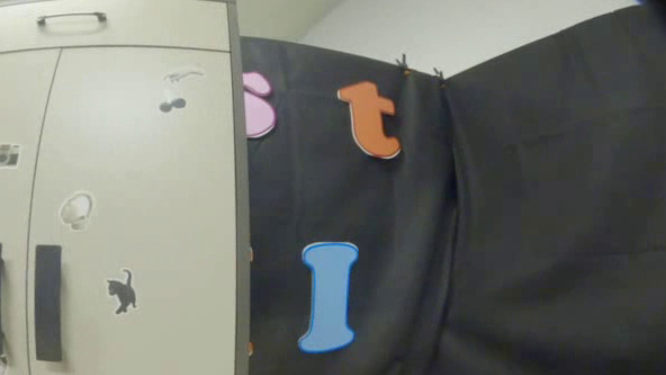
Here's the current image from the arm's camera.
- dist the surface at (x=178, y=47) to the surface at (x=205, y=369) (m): 0.507
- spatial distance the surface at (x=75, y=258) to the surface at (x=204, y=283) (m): 0.157
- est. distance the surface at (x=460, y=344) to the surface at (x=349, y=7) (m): 1.766
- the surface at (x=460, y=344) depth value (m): 0.918
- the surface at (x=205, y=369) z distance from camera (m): 0.354
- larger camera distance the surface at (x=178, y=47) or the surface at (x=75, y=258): surface at (x=178, y=47)
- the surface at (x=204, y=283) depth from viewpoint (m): 0.383
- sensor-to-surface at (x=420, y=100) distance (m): 1.079
